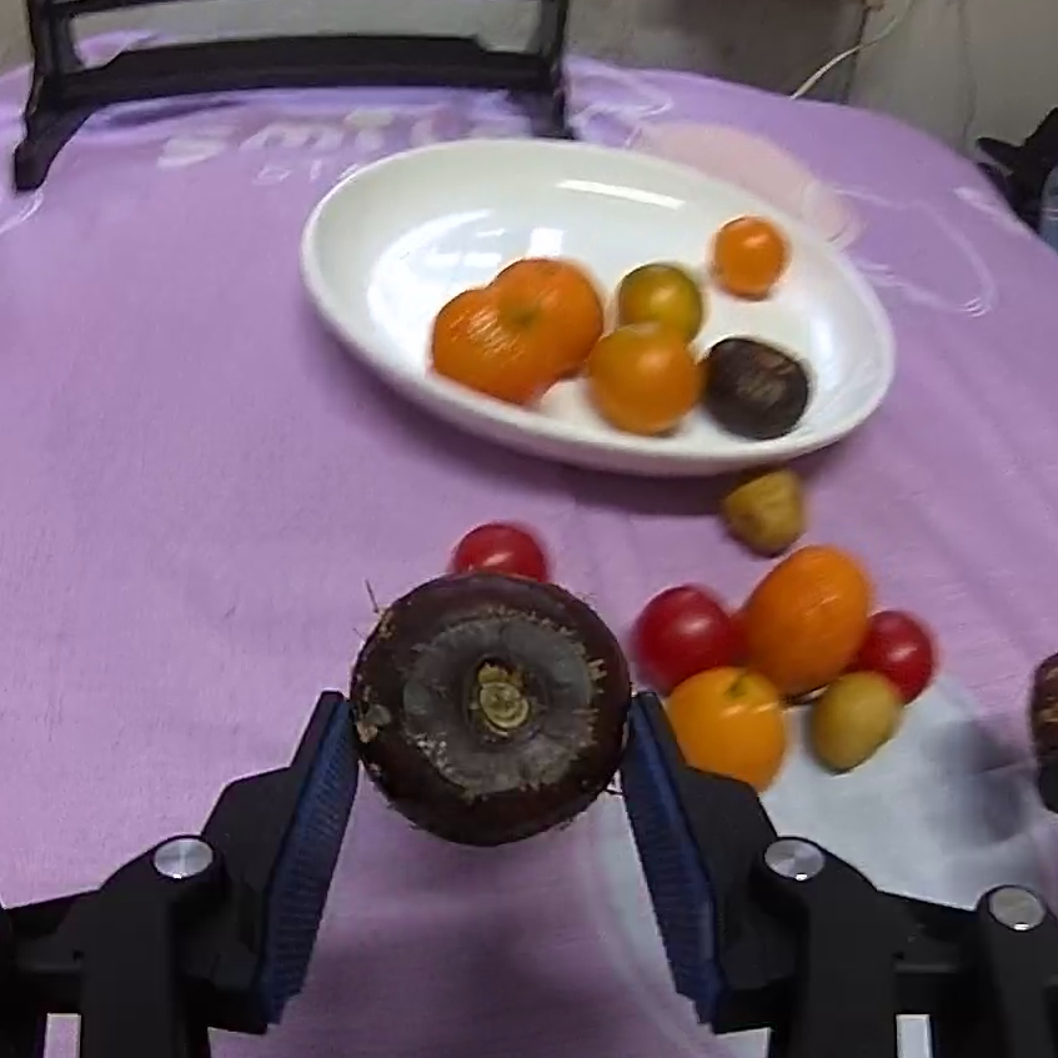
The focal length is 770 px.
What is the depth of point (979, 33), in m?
0.94
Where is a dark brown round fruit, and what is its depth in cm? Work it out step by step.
Position in the image: (486, 686)
Edge pixels: (352, 709), (626, 709)
Size in the image = 626 − 352 = 274 px
Actual size ≈ 4.1 cm
Distance from the camera = focal length × actual size ÷ size in the image = 770 × 4.1 ÷ 274 = 11.5 cm
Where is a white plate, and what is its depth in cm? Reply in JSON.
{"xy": [410, 230], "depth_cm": 34.8}
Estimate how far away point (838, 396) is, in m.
0.29
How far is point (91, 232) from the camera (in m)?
0.34
